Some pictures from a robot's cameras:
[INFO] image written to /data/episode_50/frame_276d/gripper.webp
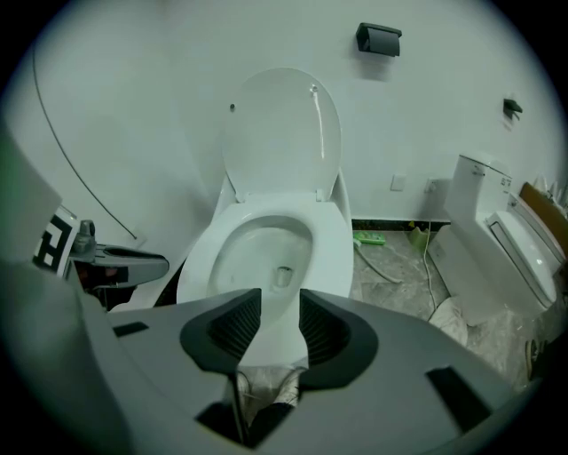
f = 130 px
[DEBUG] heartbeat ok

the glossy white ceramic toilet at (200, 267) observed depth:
276 millimeters
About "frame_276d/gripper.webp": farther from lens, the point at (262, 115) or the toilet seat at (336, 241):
the point at (262, 115)
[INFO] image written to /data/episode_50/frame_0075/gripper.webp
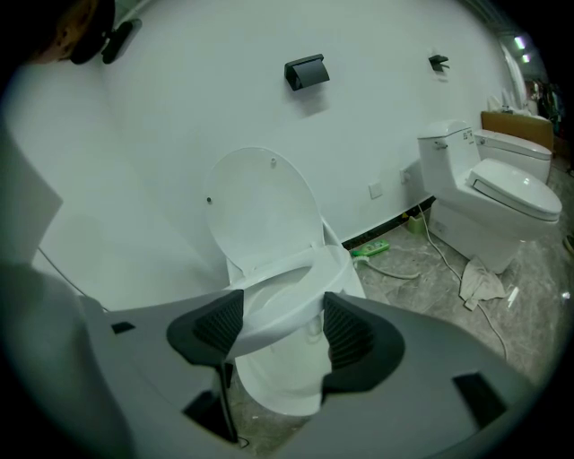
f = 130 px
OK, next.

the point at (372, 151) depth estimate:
618 millimeters
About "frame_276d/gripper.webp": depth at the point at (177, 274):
649 millimeters
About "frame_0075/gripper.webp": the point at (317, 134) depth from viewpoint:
583 millimeters
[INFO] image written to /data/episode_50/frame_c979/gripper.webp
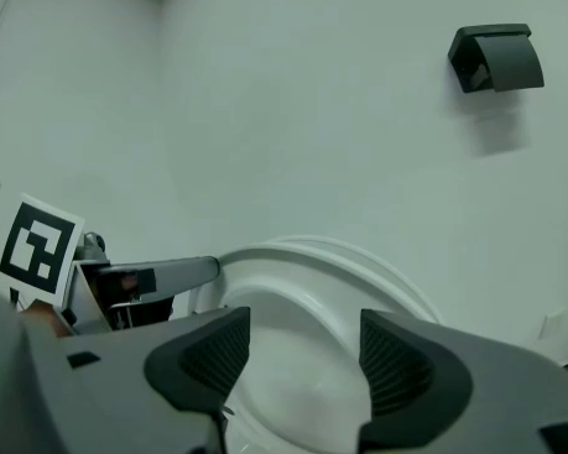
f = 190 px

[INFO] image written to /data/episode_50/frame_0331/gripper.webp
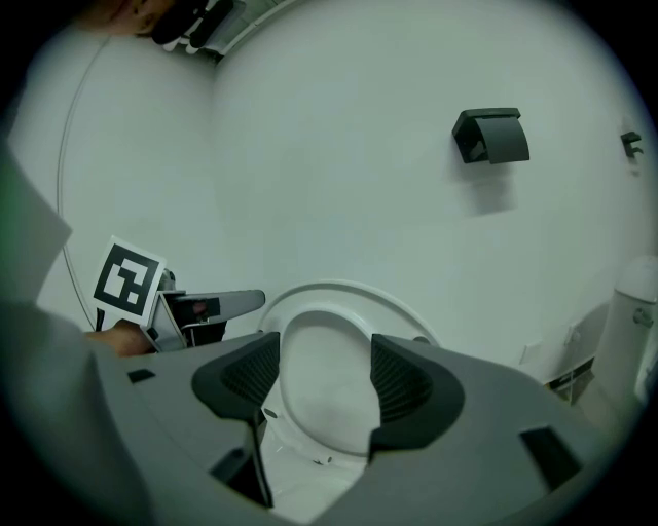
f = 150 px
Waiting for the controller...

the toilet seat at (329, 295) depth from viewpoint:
210 millimeters
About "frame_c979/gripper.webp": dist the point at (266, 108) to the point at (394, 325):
568 millimeters
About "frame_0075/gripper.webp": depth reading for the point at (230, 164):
383 millimeters
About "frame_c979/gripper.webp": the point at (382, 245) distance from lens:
410 millimeters
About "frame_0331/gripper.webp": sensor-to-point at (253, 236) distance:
668 millimeters
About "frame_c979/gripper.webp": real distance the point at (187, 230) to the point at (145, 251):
211 millimeters
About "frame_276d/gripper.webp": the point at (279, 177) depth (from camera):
403 millimeters
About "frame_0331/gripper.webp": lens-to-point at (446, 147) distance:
301 millimeters
